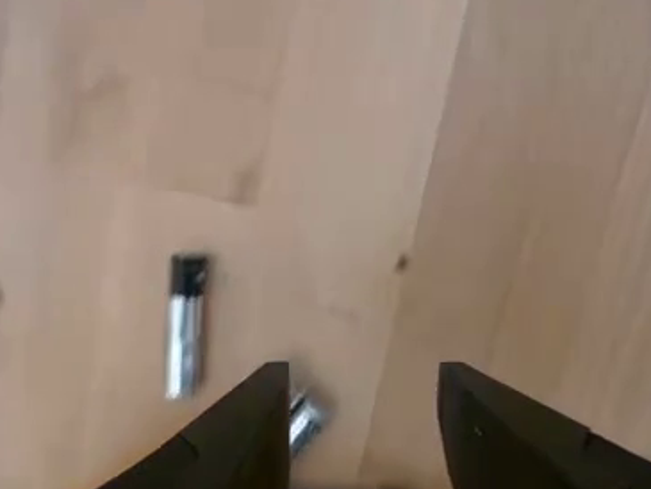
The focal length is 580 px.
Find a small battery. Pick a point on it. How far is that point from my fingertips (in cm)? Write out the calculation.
Where the fingertips would meet: pixel (376, 391), depth ~ 11.0 cm
Small battery: pixel (188, 265), depth ~ 17.7 cm
Ahead = object depth - fingertip depth = 17.7 - 11.0 = 6.7 cm
Right of the fingertips ~ -5.1 cm
Down from the fingertips ~ -2.7 cm
Total distance = sqrt(ahead**2 + right**2 + down**2) = sqrt(6.7**2 + (-5.1)**2 + (-2.7)**2) = 8.8 cm
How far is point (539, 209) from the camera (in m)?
0.154
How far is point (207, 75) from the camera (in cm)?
17.2
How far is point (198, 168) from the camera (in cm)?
17.6
